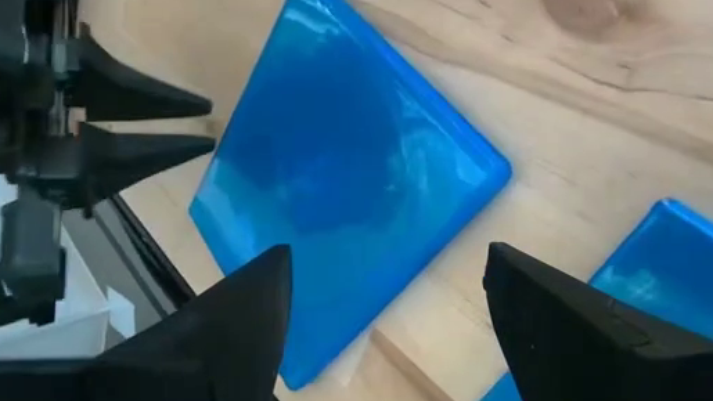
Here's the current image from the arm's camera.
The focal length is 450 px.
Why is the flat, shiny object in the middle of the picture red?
It isn't red; the flat, shiny object in the middle is blue.

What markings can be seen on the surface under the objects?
The surface has wood grain with darker lines and a knot near the top.

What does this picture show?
It shows glossy blue flat objects on a light wooden surface, with black gripper parts at the bottom and left edges and something pale at the lower left.

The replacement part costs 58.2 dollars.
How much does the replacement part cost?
The replacement part costs 58.2 dollars.

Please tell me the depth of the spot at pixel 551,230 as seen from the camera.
15.6 centimeters

